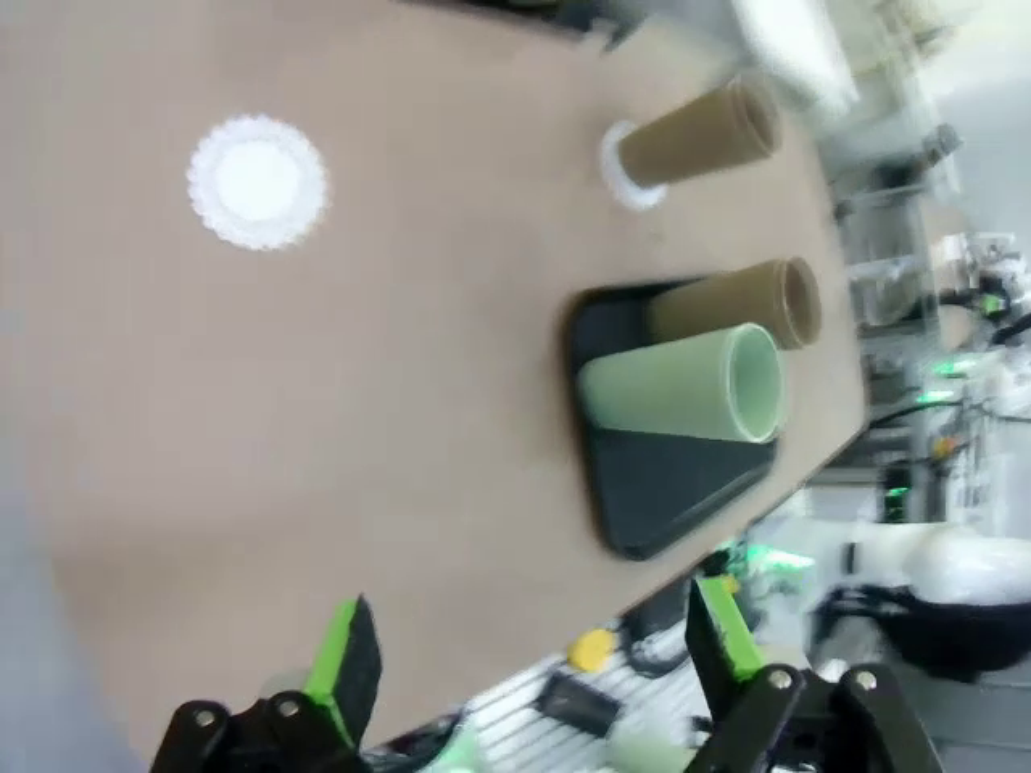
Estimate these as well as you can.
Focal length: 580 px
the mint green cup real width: 2.9 in
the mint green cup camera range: 16.5 in
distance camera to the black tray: 21.9 in
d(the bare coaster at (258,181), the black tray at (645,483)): 17.1 in
